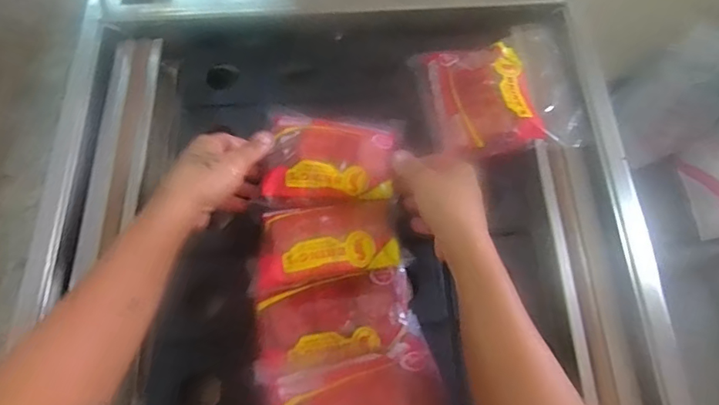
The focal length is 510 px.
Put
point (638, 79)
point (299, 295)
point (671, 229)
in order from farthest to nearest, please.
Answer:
point (671, 229), point (638, 79), point (299, 295)

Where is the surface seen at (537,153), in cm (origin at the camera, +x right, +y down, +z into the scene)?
(18.0, -5.0, 50.3)

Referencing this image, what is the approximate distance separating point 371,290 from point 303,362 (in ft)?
0.271

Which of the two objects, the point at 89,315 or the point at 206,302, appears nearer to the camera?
the point at 89,315

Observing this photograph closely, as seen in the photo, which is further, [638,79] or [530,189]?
[638,79]

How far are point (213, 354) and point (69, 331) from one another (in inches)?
6.23

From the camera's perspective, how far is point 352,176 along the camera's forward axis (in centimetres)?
48.1

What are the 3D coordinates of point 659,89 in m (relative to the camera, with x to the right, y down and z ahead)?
(0.696, -0.263, 1.135)

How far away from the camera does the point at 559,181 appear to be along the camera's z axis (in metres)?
0.506

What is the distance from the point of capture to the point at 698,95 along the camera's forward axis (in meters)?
1.089

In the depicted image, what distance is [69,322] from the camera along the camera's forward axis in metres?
0.345

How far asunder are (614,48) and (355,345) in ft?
3.418

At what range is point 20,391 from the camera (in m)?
0.323

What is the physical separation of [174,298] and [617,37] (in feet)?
3.615

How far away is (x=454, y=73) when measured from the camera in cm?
52.0

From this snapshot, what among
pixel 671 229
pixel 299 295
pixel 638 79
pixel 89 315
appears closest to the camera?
pixel 89 315

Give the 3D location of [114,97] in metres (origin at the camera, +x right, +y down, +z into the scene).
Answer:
(-0.267, -0.115, 0.557)

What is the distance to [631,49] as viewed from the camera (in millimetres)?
1123

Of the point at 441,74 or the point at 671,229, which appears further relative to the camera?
the point at 671,229

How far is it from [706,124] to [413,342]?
106.9 cm

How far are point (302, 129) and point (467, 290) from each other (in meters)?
0.233

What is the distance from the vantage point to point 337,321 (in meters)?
0.441

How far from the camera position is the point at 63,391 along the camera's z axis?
338 mm
